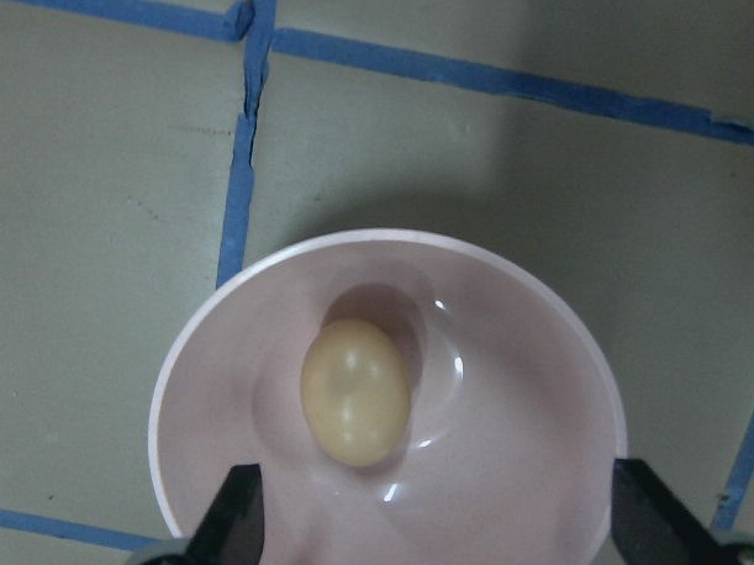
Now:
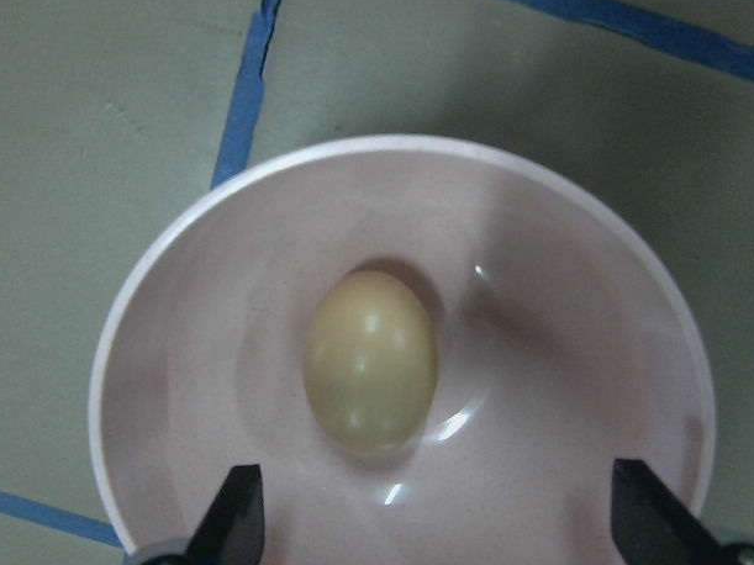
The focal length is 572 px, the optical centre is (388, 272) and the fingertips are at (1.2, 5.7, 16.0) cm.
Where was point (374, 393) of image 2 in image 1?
[361, 413]
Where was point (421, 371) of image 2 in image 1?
[395, 393]
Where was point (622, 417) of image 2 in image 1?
[565, 415]
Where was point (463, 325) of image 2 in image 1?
[432, 349]
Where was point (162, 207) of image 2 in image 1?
[181, 277]
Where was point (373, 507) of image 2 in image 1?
[379, 504]
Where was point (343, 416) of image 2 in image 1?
[340, 433]
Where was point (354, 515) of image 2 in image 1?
[365, 511]
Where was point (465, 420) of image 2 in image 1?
[443, 425]
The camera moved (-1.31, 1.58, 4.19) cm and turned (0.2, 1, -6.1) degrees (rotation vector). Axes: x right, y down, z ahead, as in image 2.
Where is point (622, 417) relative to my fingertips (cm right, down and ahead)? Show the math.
In image 1: (565, 415)
Lens distortion: small
With the camera's turn undone = (565, 415) rotated by (-0.2, -1, 6.1) degrees = (538, 434)
Disparity in x = 538 - 622 = -84 px
Pixels from centre = 538 - 388 = 150 px
Depth = (focal length * move right - pixels from centre * move ahead) / disparity = (572 * (-1.31) - 150 * 4.19) / (-84) = (-749.32 - 628.5) / (-84) = -1377.82 / (-84) = 16.4 cm
Right of the camera = (x - centre x) * depth / focal length = (622 - 388) * 16.4 / 572 = 6.7 cm
Down from the camera = (y - centre y) * depth / focal length = (417 - 272) * 16.4 / 572 = 4.2 cm
Offset = (right, down, depth) - fingertips = (6.7, 4.2, 16.4) - (1.2, 5.7, 16.0) = (5.5, -1.5, 0.4) cm
Would the fingertips close on that exact spot? no
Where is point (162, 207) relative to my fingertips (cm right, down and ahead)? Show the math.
In image 1: (181, 277)
Lens distortion: small
With the camera's turn undone = (181, 277) rotated by (-0.2, -1, 6.1) degrees = (170, 256)
Disparity in y = 256 - 207 = 49 px
Pixels from centre = 256 - 272 = -16 px
Depth = (focal length * move down - pixels from centre * move ahead) / disparity = (572 * 1.58 - (-16) * 4.19) / 49 = (903.76 - (-67.04)) / 49 = 970.8 / 49 = 19.8 cm
Right of the camera = (x - centre x) * depth / focal length = (162 - 388) * 19.8 / 572 = -7.8 cm
Down from the camera = (y - centre y) * depth / focal length = (207 - 272) * 19.8 / 572 = -2.2 cm
Offset = (right, down, depth) - fingertips = (-7.8, -2.2, 19.8) - (1.2, 5.7, 16.0) = (-9.0, -7.9, 3.8) cm
Would the fingertips close on that exact spot? no
